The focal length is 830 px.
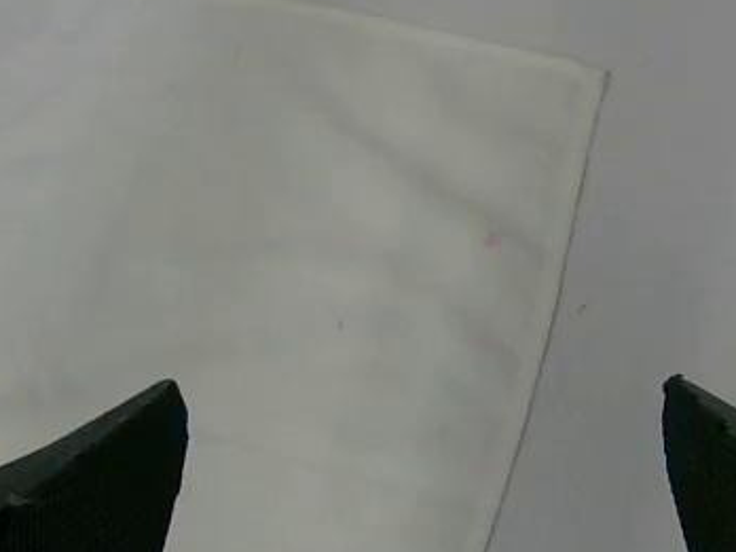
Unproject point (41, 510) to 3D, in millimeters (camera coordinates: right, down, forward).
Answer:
(-36, 26, 95)

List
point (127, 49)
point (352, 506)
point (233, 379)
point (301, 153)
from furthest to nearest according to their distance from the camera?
point (127, 49) > point (301, 153) > point (233, 379) > point (352, 506)

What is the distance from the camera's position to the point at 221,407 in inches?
16.33

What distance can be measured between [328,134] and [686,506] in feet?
1.14

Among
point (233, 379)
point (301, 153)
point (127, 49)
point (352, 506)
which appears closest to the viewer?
point (352, 506)

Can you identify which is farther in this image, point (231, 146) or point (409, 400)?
point (231, 146)

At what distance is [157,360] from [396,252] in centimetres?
13.3

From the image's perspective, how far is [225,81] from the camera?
474mm

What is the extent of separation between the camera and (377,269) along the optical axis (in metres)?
0.42

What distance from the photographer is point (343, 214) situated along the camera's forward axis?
433 millimetres

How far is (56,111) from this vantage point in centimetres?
49.2

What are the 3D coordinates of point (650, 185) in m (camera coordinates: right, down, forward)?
(0.141, -0.046, 0.405)

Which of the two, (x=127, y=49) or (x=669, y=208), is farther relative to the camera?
(x=127, y=49)

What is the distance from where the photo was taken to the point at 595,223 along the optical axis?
404 millimetres

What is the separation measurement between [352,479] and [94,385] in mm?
144

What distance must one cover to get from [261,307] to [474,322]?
109 mm

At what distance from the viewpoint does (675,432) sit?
0.439 ft

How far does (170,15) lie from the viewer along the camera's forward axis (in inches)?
19.57

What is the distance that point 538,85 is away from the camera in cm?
43.3

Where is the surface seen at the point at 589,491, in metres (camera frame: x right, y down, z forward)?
(0.100, 0.097, 0.366)

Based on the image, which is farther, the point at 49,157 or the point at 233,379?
the point at 49,157
